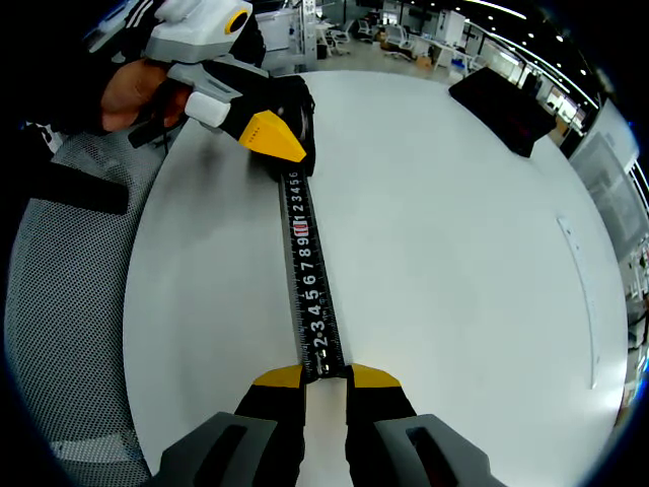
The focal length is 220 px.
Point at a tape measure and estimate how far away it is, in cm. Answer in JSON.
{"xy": [314, 317], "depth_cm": 11.5}
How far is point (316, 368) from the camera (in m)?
0.102
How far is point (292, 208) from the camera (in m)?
0.149
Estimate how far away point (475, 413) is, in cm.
9.9
